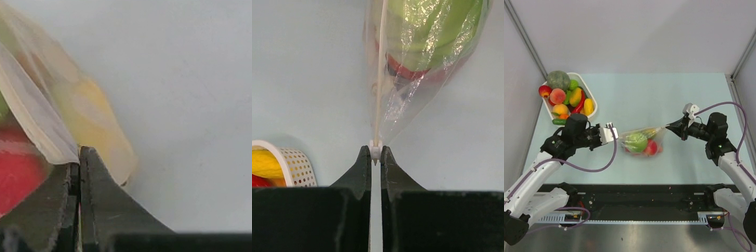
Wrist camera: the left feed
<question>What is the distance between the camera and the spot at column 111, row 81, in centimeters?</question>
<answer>42.4cm, roughly.</answer>
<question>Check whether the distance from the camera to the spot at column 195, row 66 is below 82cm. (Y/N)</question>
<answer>Y</answer>
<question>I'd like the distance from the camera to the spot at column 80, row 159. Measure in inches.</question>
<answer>It's 5.2in away.</answer>
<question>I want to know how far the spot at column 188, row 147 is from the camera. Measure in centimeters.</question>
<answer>Maybe 39.5cm.</answer>
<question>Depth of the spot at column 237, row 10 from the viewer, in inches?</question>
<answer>I'd estimate 19.2in.</answer>
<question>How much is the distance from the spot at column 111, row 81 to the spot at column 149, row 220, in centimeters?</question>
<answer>I get 34.4cm.</answer>
